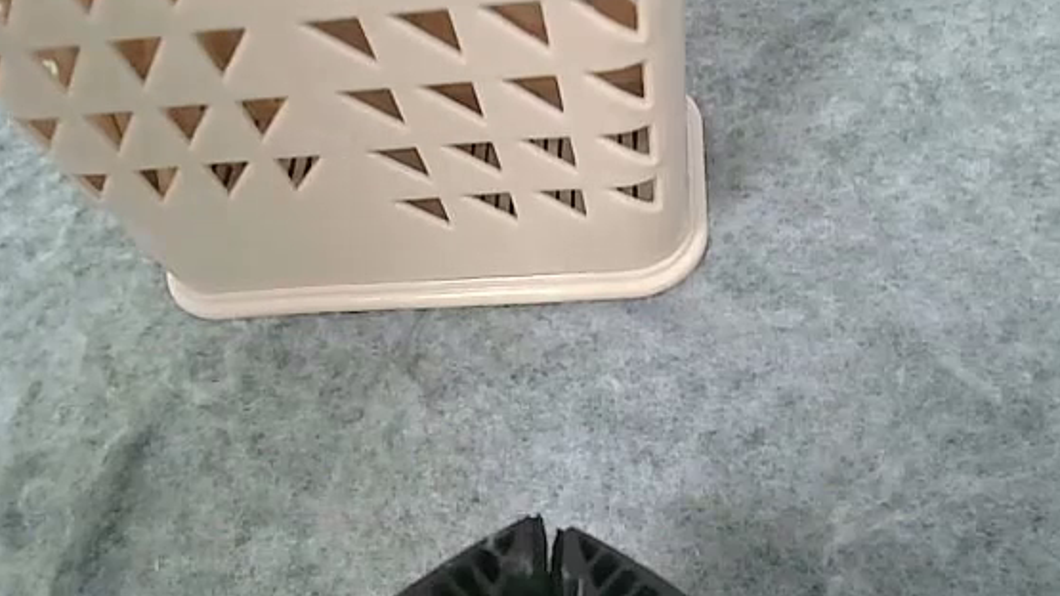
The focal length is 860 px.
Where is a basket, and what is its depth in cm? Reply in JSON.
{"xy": [365, 136], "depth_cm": 16.9}
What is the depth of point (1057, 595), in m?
0.165
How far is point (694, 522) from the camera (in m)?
0.180
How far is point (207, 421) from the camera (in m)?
0.205
